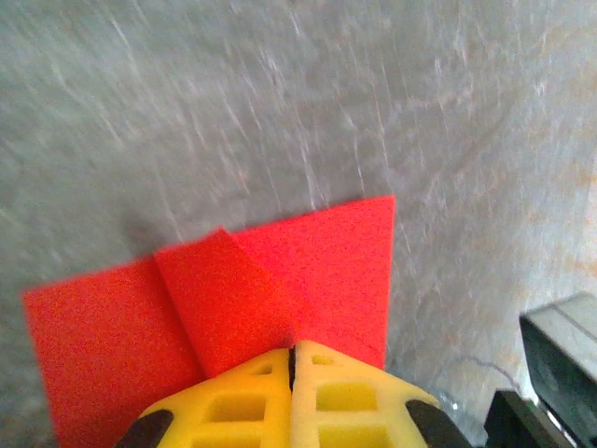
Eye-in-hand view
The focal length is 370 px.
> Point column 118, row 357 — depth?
63 mm
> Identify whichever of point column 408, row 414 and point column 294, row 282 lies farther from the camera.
point column 294, row 282
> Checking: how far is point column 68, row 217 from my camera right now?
55 mm
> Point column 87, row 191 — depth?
57 mm
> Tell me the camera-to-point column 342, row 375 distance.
72 mm
